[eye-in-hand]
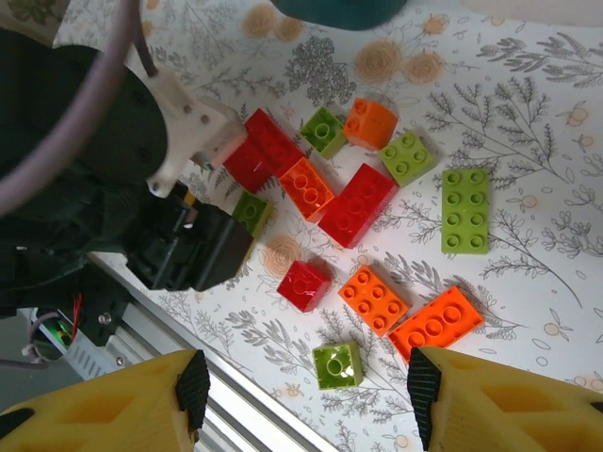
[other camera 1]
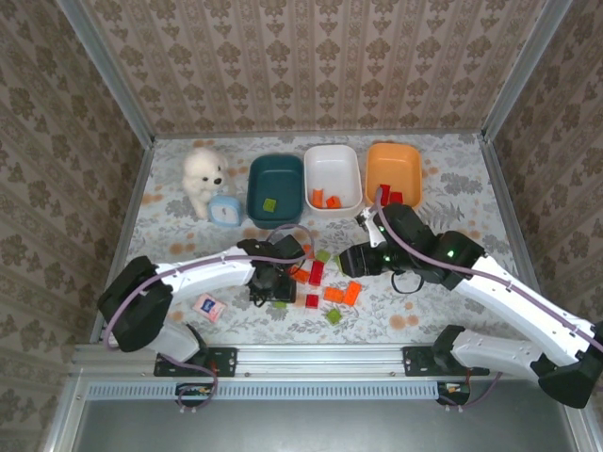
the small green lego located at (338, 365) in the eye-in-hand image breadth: 3.6 centimetres.
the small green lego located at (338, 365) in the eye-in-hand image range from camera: 28.5 centimetres.
